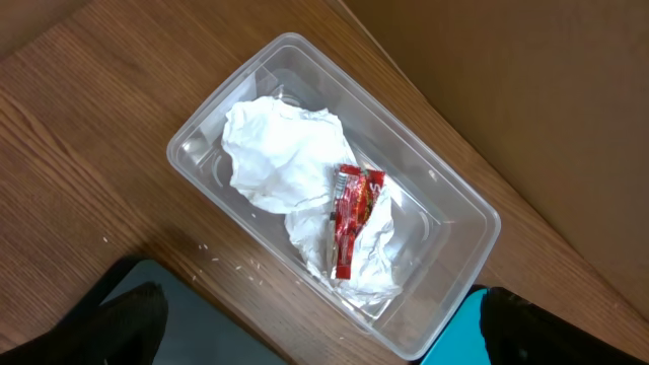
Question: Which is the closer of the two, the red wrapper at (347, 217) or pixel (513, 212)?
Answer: The red wrapper at (347, 217)

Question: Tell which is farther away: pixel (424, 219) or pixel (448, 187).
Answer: Pixel (424, 219)

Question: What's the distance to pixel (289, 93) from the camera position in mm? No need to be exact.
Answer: 427 mm

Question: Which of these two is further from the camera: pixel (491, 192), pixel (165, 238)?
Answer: Pixel (491, 192)

